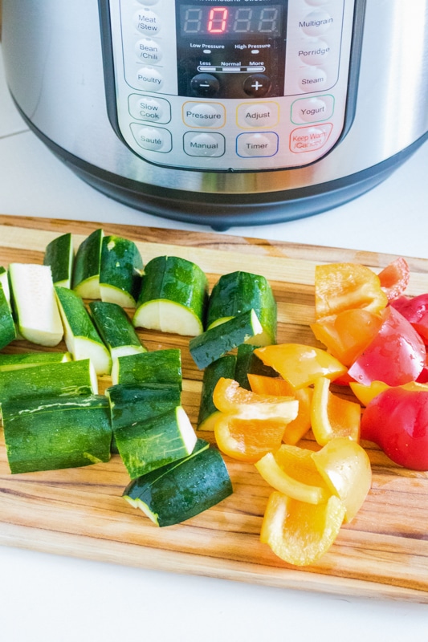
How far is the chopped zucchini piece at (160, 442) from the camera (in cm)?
73.7
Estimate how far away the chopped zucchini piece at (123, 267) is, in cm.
83.4
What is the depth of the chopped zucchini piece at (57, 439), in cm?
74.8
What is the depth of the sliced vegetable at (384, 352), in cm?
77.0
